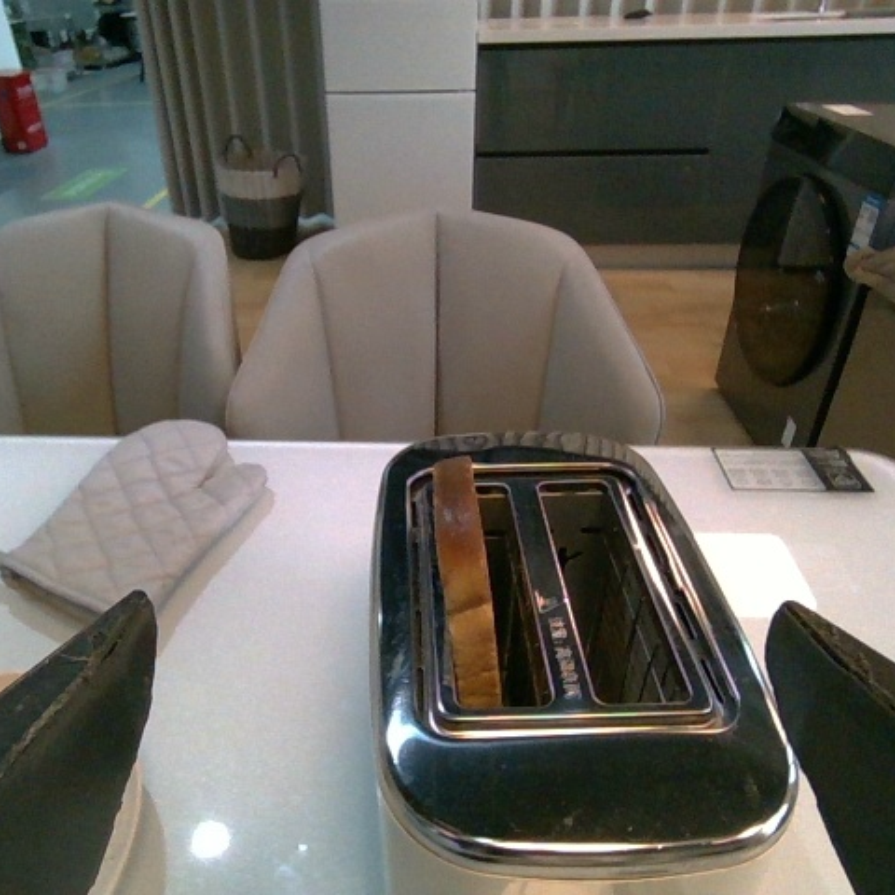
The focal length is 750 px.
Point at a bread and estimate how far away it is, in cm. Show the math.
Location: (467, 590)
Edges: (441, 586), (490, 580)
Size in the image = √((490 - 441)² + (586 - 580)²) = 49 px
True size ≈ 2.0 cm
Depth = focal length × true size / size in the image = 750 × 2.0 / 49 = 30.6 cm
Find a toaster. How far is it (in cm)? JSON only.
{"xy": [578, 784], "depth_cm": 24.6}
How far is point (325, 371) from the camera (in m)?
0.898
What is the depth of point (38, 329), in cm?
98.6
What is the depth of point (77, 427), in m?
1.042
